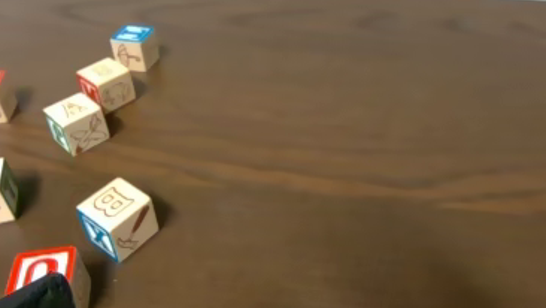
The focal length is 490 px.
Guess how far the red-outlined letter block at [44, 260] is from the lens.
9.6 in
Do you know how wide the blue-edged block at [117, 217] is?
1.6 in
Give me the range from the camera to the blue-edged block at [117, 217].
10.4 in
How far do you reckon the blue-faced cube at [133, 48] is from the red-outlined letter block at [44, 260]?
8.7 in
